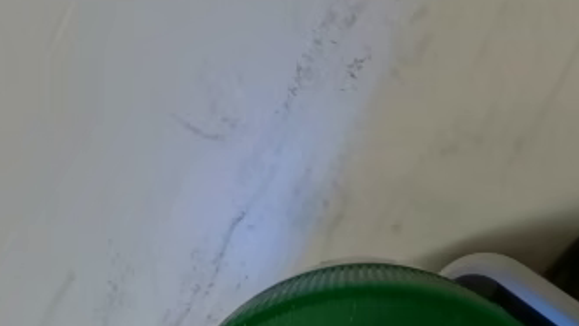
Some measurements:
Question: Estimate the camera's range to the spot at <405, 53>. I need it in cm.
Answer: 19.9

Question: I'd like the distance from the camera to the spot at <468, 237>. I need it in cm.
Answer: 22.3

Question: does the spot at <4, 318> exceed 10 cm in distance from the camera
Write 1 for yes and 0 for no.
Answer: 1

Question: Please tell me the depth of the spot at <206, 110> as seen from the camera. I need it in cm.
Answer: 19.3

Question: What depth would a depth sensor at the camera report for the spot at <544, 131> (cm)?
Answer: 21.7

